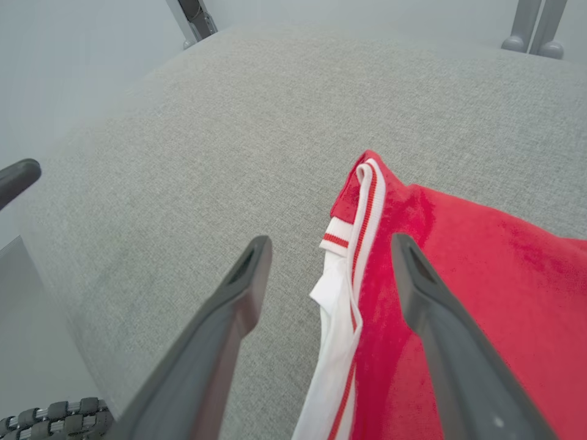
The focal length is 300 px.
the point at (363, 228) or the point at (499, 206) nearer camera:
the point at (363, 228)
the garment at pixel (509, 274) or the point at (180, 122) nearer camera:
the garment at pixel (509, 274)
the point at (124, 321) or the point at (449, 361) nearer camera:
the point at (449, 361)
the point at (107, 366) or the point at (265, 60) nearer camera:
the point at (107, 366)
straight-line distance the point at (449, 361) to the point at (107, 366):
24.8 centimetres
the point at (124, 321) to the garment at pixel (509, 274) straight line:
26.0 centimetres
